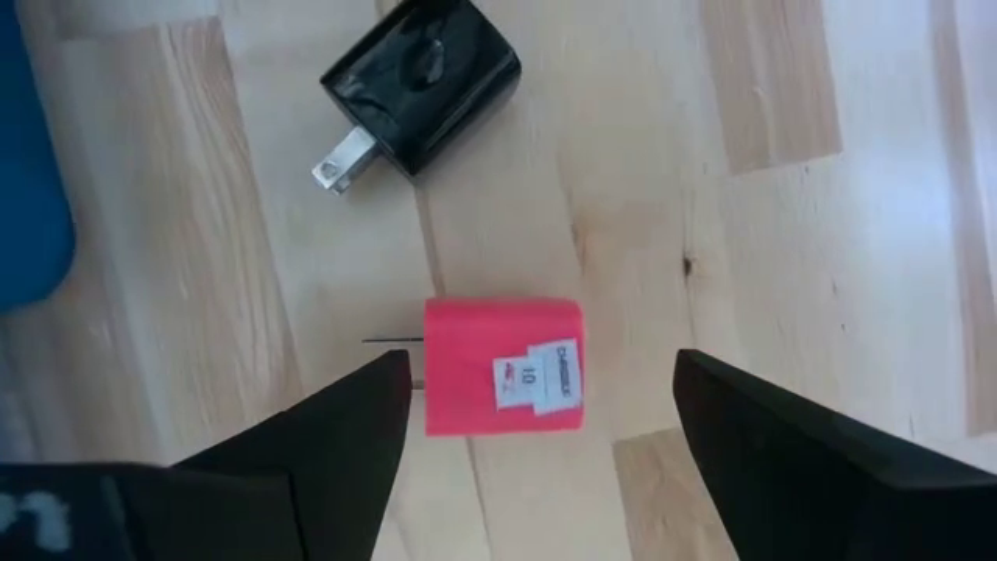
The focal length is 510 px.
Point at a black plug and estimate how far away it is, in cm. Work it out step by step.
Position in the image: (416, 77)
Edge pixels: (352, 46), (444, 144)
Size in the image = √((444 − 352)² + (144 − 46)²) = 134 px
True size ≈ 3.0 cm
Depth = focal length × true size ÷ size in the image = 510 × 3.0 ÷ 134 = 11.4 cm
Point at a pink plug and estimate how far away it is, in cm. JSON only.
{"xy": [502, 370], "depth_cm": 12.0}
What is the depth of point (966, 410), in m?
0.166
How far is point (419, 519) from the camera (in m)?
0.154
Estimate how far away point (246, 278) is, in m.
0.146
